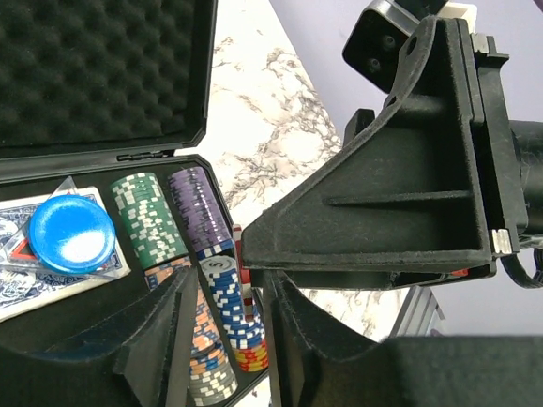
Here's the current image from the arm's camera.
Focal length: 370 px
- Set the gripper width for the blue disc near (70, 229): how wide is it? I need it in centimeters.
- 4.9 cm
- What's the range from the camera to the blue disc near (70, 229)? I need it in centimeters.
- 21.8 cm
